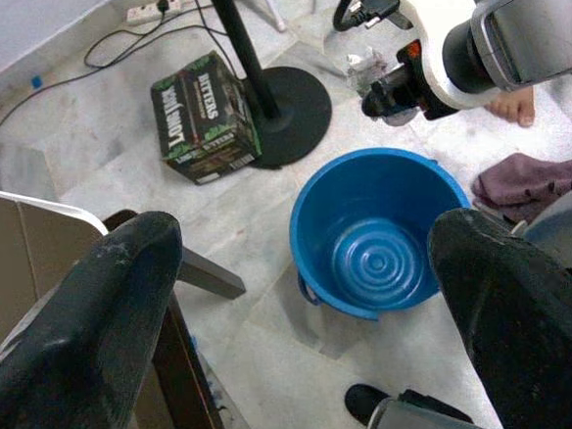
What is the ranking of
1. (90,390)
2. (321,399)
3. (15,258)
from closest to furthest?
1. (90,390)
2. (15,258)
3. (321,399)

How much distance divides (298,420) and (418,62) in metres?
0.674

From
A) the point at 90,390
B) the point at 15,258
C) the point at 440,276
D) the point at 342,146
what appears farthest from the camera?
the point at 342,146

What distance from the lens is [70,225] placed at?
330 millimetres

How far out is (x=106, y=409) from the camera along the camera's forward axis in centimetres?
6.6

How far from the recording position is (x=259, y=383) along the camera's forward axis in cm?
77.7

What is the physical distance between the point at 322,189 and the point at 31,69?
1014 millimetres

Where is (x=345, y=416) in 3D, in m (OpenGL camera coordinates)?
(0.108, -0.369, -0.727)

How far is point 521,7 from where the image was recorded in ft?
0.685

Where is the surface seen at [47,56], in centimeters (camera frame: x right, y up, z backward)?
(-69.8, 46.3, -114.4)

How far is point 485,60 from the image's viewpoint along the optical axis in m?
0.236

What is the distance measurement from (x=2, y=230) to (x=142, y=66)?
96.2 centimetres

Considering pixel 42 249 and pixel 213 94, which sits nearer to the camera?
pixel 42 249

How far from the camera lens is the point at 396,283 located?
0.776 metres

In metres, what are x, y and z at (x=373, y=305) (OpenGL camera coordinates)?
(0.165, -0.172, -0.757)

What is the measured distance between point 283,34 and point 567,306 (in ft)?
3.614

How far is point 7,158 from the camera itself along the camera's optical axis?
1088mm

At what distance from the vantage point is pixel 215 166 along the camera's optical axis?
2.924 ft

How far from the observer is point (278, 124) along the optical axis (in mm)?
938

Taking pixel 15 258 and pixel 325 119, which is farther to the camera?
pixel 325 119

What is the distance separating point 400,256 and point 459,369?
0.227 m

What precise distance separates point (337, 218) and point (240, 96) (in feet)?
1.229

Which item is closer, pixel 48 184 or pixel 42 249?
pixel 42 249
